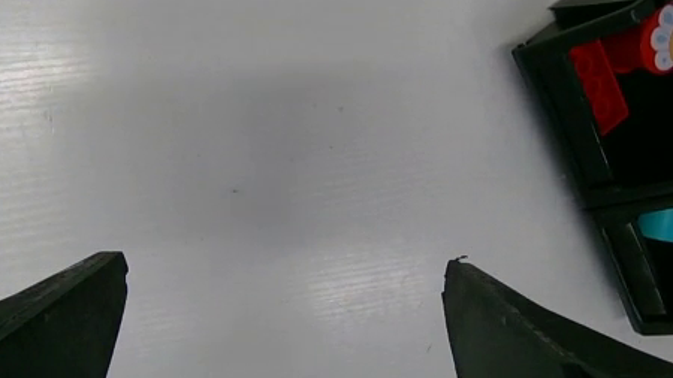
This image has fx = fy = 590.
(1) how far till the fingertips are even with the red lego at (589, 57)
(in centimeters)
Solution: 22.4cm
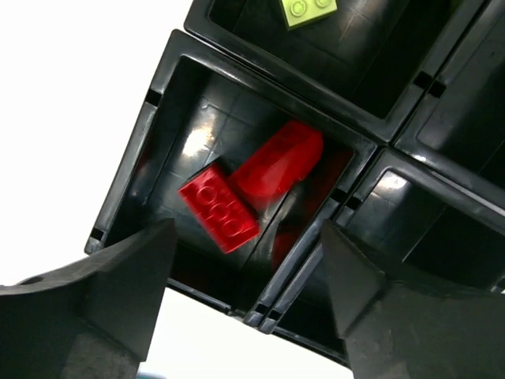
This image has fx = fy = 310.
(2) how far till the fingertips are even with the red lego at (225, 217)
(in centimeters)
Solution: 4.9cm
